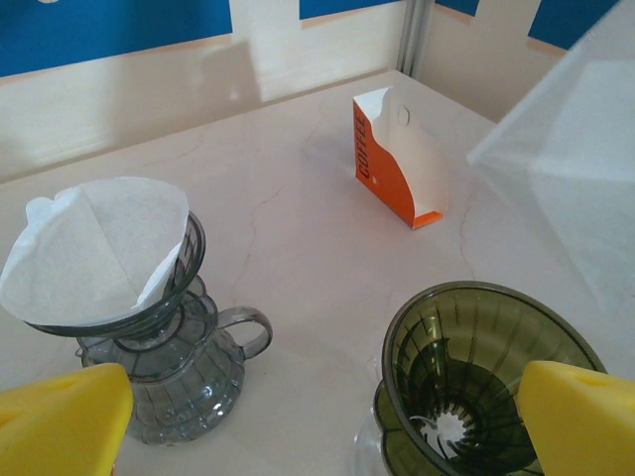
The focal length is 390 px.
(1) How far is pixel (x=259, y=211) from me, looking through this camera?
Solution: ~50.9 centimeters
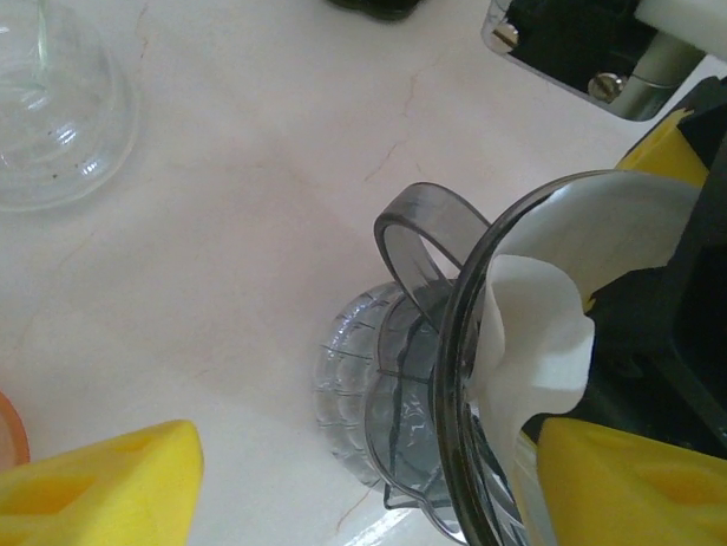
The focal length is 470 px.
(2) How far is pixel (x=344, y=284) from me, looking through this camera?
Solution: ~26.3 centimeters
